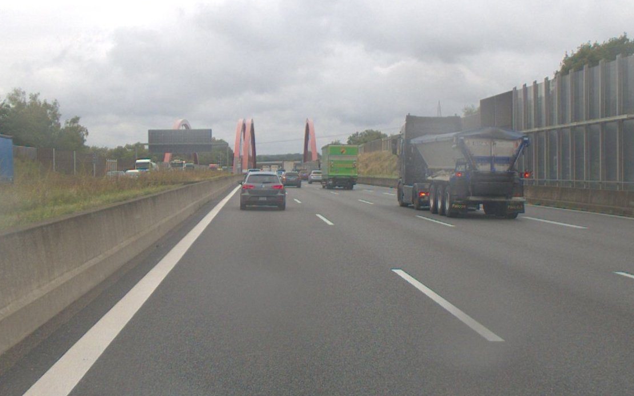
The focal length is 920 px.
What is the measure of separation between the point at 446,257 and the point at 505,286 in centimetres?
412

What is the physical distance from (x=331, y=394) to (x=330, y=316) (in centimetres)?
344

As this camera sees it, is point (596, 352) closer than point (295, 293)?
Yes

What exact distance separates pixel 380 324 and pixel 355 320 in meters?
0.35

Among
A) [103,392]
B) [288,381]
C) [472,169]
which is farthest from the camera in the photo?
[472,169]

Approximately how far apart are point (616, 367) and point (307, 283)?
579 centimetres

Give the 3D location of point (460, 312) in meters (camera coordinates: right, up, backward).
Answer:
(1.54, -1.18, -10.06)

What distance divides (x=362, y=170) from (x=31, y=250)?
70.2 meters

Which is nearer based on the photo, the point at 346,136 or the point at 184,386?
the point at 184,386

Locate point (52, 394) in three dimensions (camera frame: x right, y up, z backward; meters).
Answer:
(-1.81, -1.28, -6.25)

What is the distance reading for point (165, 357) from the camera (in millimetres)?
7512

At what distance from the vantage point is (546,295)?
11.6 meters

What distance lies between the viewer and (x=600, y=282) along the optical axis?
12.9 metres

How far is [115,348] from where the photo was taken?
7925mm

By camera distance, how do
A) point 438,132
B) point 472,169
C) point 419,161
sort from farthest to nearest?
point 419,161 > point 438,132 > point 472,169

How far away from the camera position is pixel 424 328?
9.17m

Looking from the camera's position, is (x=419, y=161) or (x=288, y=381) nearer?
(x=288, y=381)

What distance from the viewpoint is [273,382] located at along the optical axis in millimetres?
6705

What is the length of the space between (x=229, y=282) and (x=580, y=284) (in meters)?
4.81

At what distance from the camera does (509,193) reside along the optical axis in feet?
97.1

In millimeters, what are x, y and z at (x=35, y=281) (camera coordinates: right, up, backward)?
(-2739, -770, -8893)

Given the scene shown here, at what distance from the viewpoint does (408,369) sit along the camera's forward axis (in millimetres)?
7229

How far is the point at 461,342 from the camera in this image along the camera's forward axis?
838 cm
